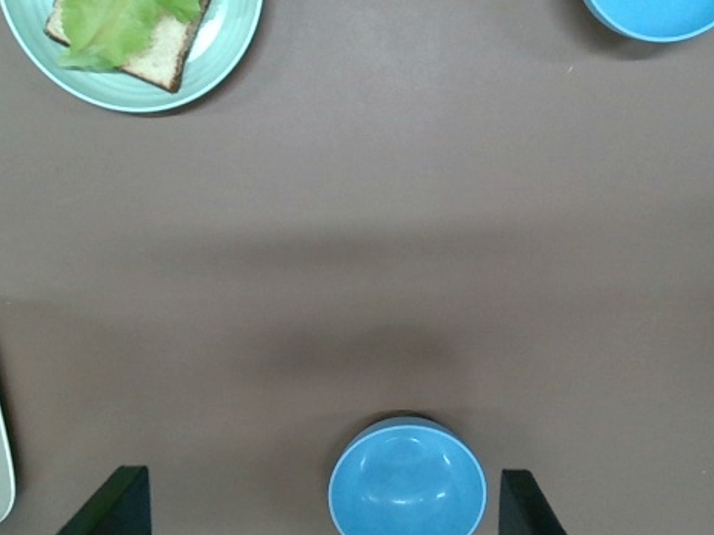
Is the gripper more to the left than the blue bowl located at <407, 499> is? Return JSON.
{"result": true}
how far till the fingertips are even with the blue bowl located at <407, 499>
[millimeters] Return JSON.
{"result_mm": 368}
